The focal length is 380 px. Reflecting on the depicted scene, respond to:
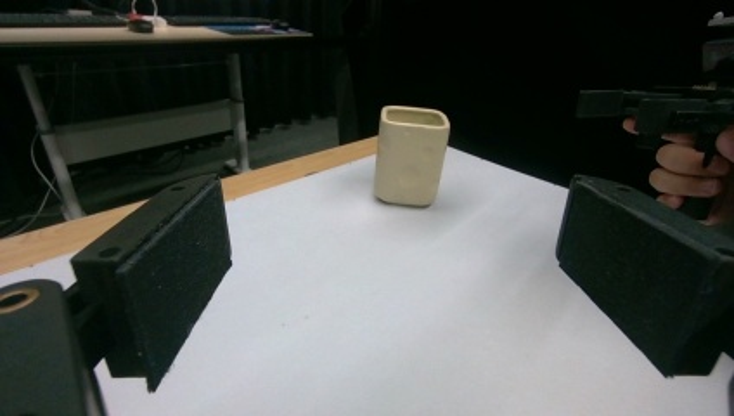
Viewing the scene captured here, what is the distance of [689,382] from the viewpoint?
27.8 cm

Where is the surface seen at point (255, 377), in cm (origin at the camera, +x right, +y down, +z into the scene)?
(-7.8, 11.7, 26.0)

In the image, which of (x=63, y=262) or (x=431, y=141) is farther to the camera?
(x=431, y=141)

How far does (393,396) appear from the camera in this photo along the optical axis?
255mm

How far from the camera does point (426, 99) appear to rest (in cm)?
122.1

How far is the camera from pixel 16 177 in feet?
4.563

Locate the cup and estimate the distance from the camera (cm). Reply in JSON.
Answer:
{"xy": [412, 155], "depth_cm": 44.2}

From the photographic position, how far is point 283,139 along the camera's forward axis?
249.5cm

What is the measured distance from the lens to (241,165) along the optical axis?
6.324ft

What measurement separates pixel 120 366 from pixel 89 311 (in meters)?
0.013

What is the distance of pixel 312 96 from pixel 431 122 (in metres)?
2.362

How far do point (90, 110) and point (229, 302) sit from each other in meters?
1.895

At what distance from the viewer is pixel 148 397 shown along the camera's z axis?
241mm

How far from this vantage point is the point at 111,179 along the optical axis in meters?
1.868

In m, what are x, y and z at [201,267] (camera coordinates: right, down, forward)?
(-0.040, 0.014, 0.091)

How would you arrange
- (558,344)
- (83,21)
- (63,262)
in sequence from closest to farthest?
(558,344) < (63,262) < (83,21)

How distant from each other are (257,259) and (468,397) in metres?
0.227

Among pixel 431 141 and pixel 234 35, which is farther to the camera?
pixel 234 35
